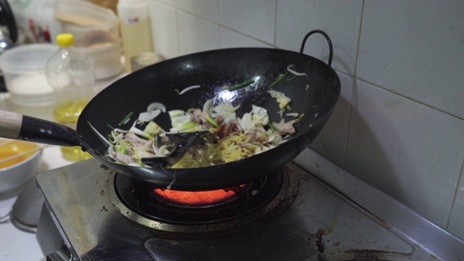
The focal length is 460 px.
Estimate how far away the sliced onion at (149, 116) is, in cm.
93.5
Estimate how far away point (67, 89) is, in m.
1.271
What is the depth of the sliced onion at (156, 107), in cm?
94.9
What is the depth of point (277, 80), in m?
0.914
